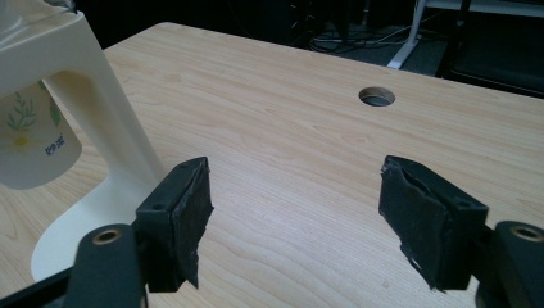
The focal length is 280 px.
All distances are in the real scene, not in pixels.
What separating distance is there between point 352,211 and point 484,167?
15.5cm

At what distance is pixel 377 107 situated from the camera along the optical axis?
0.38m

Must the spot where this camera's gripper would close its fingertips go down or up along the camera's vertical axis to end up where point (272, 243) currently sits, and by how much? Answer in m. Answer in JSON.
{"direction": "down", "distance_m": 0.074}

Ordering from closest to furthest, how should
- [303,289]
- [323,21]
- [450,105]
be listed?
[303,289], [450,105], [323,21]

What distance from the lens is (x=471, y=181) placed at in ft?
0.93

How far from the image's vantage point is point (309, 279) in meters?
0.23

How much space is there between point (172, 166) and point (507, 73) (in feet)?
3.09

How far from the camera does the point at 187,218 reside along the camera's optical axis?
0.249ft

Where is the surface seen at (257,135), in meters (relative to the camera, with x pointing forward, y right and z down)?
(0.356, -0.018, -0.023)

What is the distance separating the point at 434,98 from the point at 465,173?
13.6 centimetres

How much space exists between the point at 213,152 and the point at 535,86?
0.92 metres

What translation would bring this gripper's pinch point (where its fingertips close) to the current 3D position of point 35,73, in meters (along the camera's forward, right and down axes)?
(0.029, -0.130, -0.047)

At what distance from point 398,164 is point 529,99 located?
0.41 meters

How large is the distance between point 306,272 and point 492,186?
20.7cm

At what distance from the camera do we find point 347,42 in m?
1.94

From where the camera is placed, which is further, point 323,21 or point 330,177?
point 323,21

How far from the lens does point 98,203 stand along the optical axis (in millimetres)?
285

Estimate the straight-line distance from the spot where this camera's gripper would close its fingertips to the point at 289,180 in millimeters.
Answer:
190

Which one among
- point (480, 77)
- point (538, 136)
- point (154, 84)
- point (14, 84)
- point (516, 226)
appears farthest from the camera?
point (480, 77)

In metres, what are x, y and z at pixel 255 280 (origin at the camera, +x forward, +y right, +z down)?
(0.229, -0.013, 0.104)

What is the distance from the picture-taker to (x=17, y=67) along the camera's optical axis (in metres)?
0.14

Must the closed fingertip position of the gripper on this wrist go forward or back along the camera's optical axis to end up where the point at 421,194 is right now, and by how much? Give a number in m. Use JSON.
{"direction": "back", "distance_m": 0.036}

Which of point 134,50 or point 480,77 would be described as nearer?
point 134,50

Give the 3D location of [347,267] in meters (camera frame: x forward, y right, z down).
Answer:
(0.231, 0.063, 0.095)

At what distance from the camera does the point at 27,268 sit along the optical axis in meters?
0.25

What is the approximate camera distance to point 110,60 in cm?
54.2

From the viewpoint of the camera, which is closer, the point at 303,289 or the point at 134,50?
the point at 303,289
